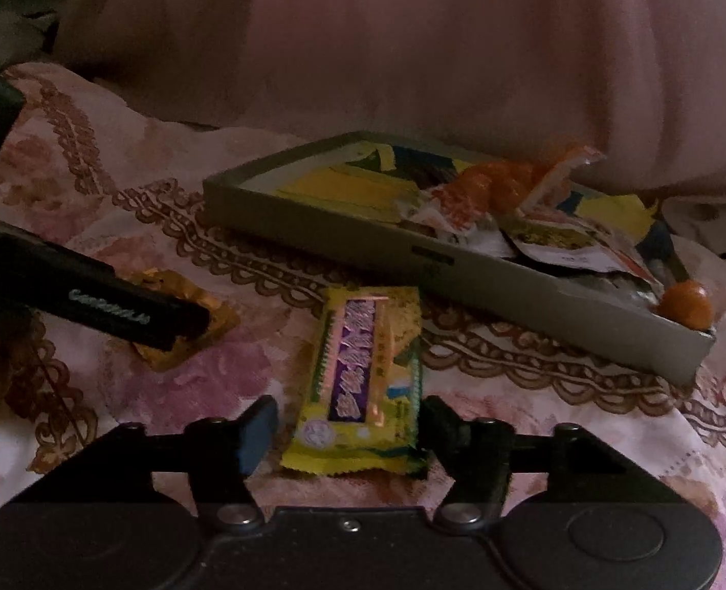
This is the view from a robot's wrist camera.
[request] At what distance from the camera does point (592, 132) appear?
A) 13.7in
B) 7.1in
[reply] A) 13.7in
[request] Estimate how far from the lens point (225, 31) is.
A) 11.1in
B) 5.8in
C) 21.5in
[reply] C) 21.5in
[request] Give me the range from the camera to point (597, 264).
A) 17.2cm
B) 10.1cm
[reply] A) 17.2cm
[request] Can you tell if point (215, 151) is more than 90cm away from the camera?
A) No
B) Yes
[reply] A) No
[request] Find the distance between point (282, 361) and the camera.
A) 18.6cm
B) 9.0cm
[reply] A) 18.6cm
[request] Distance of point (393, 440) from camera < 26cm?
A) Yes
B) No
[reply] A) Yes
